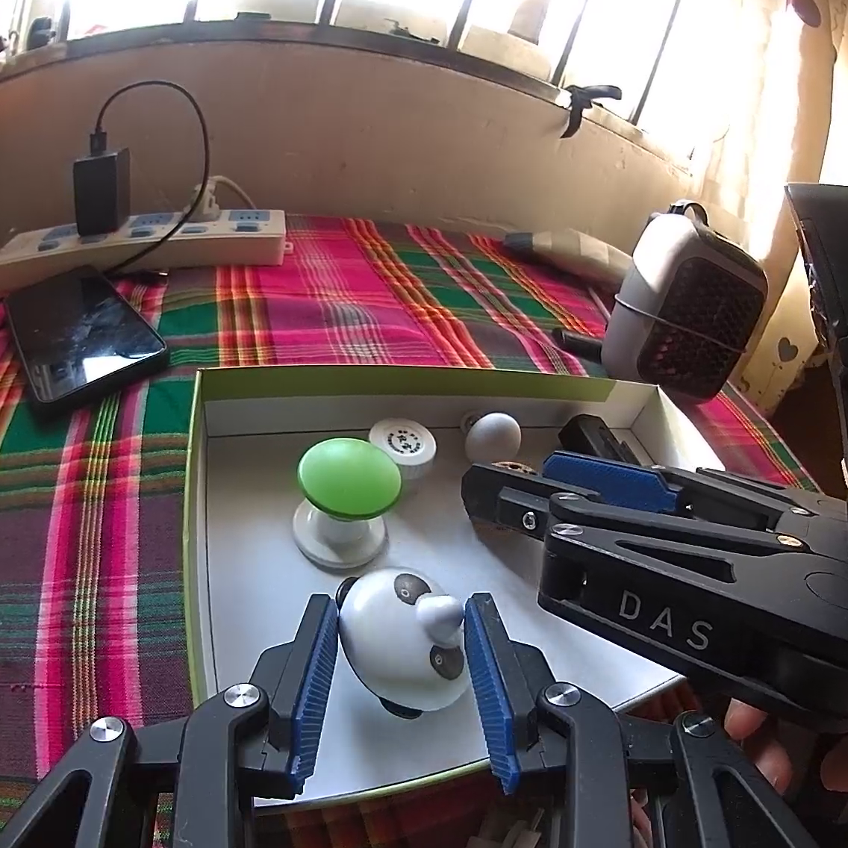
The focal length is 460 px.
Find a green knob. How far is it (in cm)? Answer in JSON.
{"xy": [344, 476], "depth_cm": 14.1}
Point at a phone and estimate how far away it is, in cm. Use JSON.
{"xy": [83, 341], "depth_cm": 19.4}
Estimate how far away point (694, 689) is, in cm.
14.9
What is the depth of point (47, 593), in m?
0.121
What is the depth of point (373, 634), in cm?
11.3
